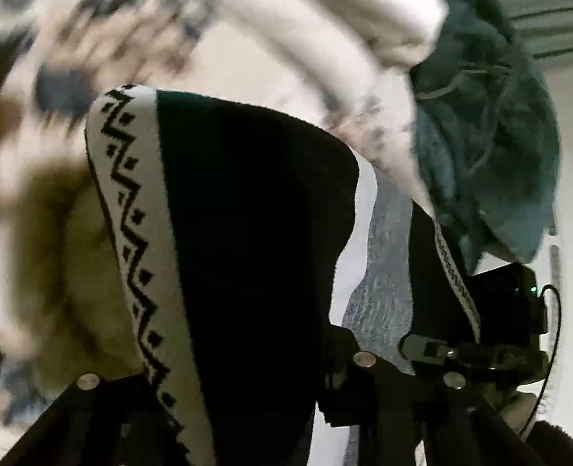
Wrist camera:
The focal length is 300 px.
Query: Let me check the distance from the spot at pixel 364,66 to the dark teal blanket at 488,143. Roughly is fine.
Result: It comes to 22 inches.
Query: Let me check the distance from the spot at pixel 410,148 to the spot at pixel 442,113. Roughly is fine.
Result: It comes to 6 inches.
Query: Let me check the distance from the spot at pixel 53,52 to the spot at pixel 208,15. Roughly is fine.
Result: It comes to 6 inches.
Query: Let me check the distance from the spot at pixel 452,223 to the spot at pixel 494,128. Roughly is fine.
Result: It comes to 12 inches.
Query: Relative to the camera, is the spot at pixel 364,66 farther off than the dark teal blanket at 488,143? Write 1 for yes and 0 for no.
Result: 0
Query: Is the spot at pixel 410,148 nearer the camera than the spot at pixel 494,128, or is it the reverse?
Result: The spot at pixel 410,148, I think.
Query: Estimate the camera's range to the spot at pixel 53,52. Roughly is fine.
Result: The depth is 5 inches.
